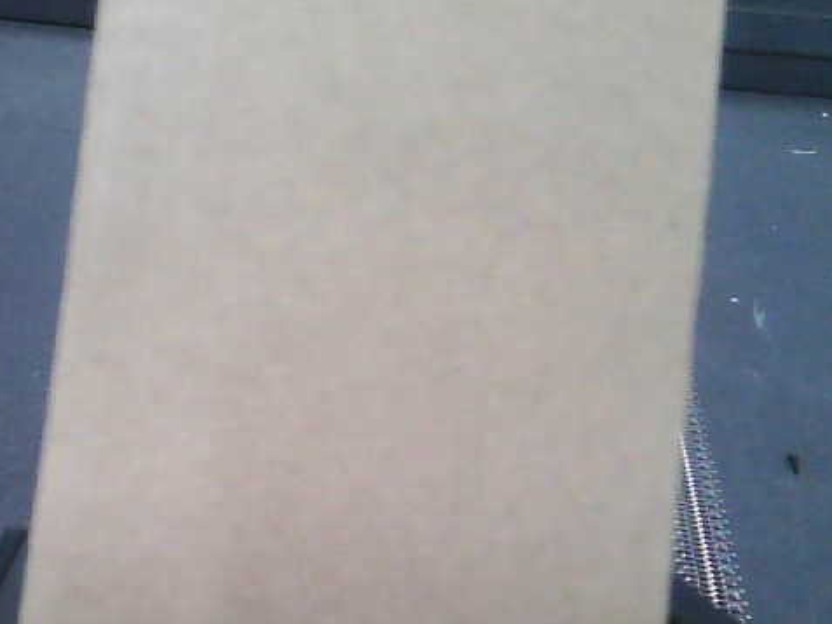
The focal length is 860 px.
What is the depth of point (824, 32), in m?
0.834
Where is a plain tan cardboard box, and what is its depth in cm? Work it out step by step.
Position in the image: (356, 494)
Endpoints: (60, 347), (680, 407)
Size in the image = √((680 - 60)² + (407 - 347)²) = 623 px
Actual size ≈ 5.4 cm
Depth = focal length · actual size / size in the image = 860 · 5.4 / 623 = 7.5 cm
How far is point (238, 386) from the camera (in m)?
0.074
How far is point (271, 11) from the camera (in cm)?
7.5
